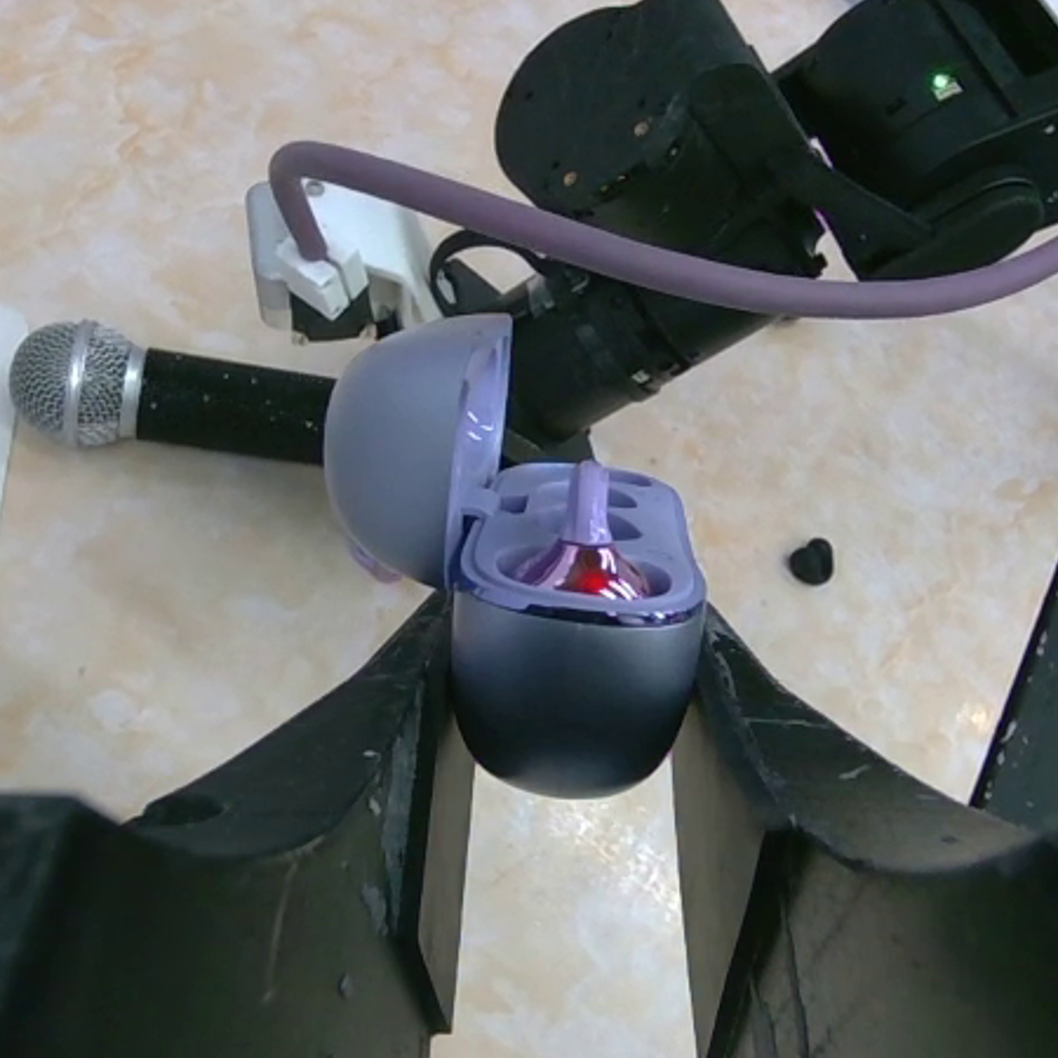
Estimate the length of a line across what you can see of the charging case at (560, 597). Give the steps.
Actual size ≈ 5.5 cm
Opposite edges: (407, 330), (656, 765)
Size in the image = √((656 − 407)² + (765 − 330)²) = 501 px
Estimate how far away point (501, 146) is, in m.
0.278
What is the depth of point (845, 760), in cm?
8.6
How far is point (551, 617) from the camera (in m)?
0.098
